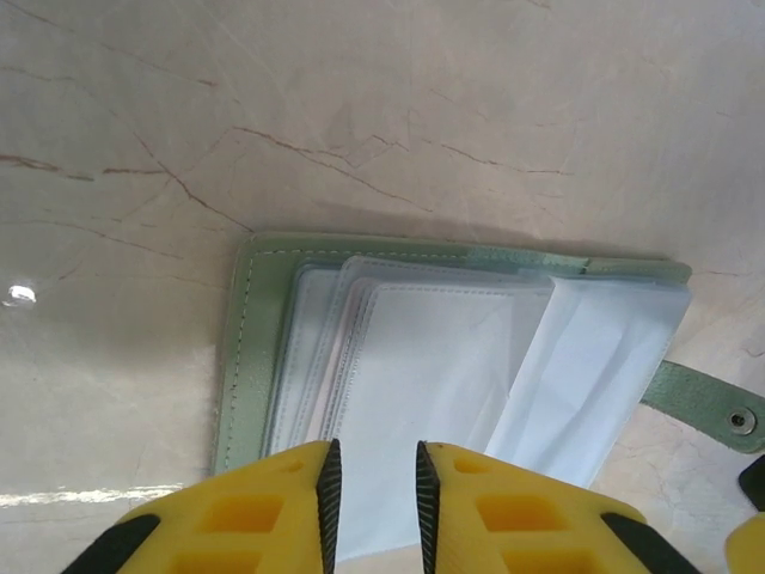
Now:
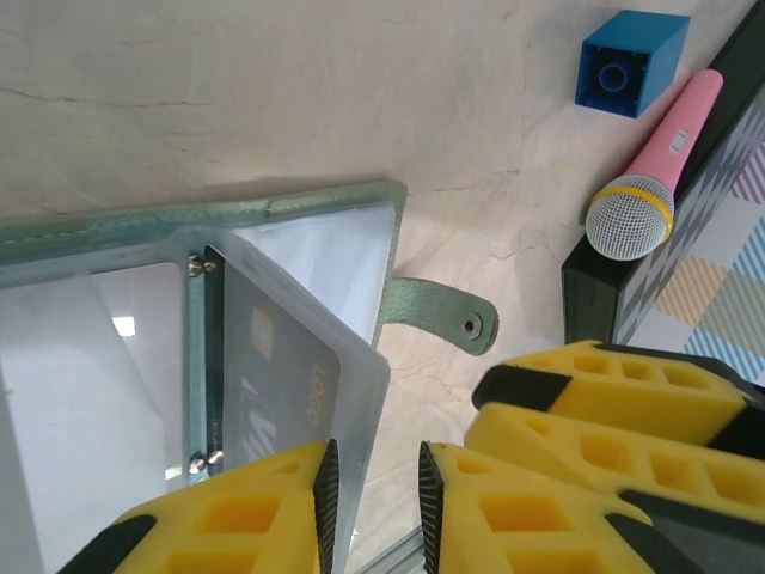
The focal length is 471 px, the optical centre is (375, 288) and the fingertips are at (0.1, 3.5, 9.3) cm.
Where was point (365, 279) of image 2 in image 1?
[644, 353]
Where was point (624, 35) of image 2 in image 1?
out of view
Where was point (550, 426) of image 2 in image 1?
out of view
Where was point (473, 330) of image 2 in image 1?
[745, 426]
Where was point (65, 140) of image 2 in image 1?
[479, 191]
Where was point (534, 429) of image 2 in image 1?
out of view
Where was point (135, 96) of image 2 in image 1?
[530, 164]
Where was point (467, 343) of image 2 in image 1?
[731, 438]
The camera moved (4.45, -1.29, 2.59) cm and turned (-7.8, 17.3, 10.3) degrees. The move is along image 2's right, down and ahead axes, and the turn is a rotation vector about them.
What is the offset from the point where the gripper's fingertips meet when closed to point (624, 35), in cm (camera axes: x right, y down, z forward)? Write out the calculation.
In image 1: out of view, so can't triangulate
Depth by eye ≈ 21.2 cm
Right of the camera ≈ 11.4 cm
Down from the camera ≈ -11.6 cm
From the fingertips = (right, down, depth) - fingertips = (11.4, -11.6, 21.2) - (0.1, 3.5, 9.3) = (11.3, -15.1, 11.9) cm
Is that point where the fingertips would close? no
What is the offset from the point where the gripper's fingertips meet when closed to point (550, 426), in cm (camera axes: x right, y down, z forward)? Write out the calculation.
In image 1: out of view, so can't triangulate
Depth by eye ≈ 10.6 cm
Right of the camera = (x - centre x) × depth / focal length = (550 - 375) × 10.6 / 471 = 3.9 cm
Down from the camera = (y - centre y) × depth / focal length = (426 - 288) × 10.6 / 471 = 3.1 cm
From the fingertips = (right, down, depth) - fingertips = (3.9, 3.1, 10.6) - (0.1, 3.5, 9.3) = (3.8, -0.4, 1.3) cm
Is that point where the fingertips would close? maybe
